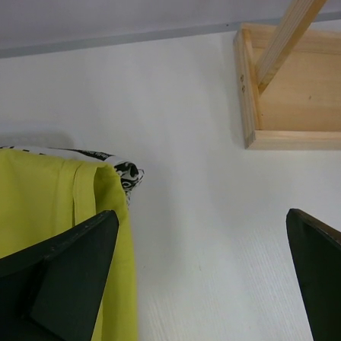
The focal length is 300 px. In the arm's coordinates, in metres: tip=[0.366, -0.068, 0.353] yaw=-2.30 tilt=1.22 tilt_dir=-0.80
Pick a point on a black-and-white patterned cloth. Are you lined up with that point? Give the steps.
Black-and-white patterned cloth: pixel (125, 173)
Spot straight below the gripper: (162, 263)
Offset right in the image ≈ -0.050 m
Offset up in the image ≈ 0.074 m
Image right, in the arm's axes = (cos(yaw), sin(yaw)) = (cos(-2.30), sin(-2.30)) = (-0.666, -0.746)
Image up, in the arm's axes = (-sin(yaw), cos(yaw)) = (0.746, -0.666)
Move = offset right × image right + offset up × image up = -0.050 × (-0.666, -0.746) + 0.074 × (0.746, -0.666) = (0.089, -0.012) m
Goal = tip + move = (0.366, -0.068) + (0.089, -0.012) = (0.455, -0.080) m
Length of the move = √(0.089² + (-0.012)²) = 0.090 m
Lined up (within 0.02 m)? 0.090 ≥ 0.02, so no
